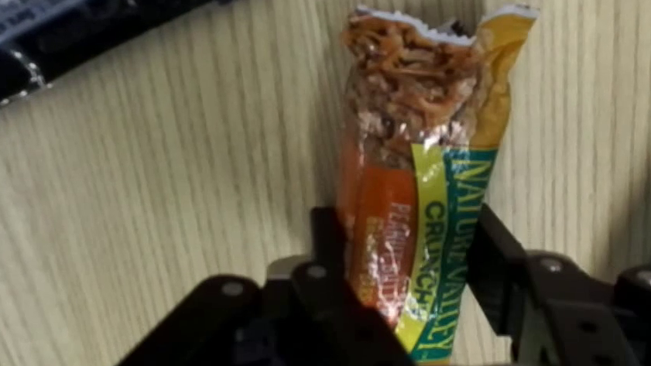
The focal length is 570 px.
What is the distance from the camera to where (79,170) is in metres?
0.16

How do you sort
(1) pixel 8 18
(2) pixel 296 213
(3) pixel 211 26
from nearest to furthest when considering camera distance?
(1) pixel 8 18 → (3) pixel 211 26 → (2) pixel 296 213

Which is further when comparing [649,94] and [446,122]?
[649,94]

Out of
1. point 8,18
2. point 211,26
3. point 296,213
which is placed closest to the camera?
point 8,18

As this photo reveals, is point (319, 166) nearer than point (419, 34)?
No

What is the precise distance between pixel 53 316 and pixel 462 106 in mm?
139

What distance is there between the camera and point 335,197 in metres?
0.17

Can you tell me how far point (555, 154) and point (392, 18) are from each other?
7.3 cm

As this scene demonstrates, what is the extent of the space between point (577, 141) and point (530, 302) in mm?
78

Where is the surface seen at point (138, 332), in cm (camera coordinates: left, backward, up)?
(6.1, -18.2, -4.9)

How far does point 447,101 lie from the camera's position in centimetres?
14.0

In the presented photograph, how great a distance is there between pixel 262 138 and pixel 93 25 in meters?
0.06

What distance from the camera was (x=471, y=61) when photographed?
13.9cm

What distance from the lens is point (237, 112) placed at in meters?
0.16

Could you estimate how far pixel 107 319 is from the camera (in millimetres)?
179

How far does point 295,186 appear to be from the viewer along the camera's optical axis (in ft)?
0.56

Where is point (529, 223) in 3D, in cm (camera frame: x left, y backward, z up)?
(-6.5, -18.5, -1.3)

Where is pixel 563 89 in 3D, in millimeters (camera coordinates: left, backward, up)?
(-70, -171, 28)

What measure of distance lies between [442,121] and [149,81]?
0.263ft

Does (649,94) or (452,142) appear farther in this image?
(649,94)

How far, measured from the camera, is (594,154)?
7.09 inches

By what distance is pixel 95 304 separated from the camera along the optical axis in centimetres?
17.7

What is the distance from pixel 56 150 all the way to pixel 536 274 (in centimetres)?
13.1
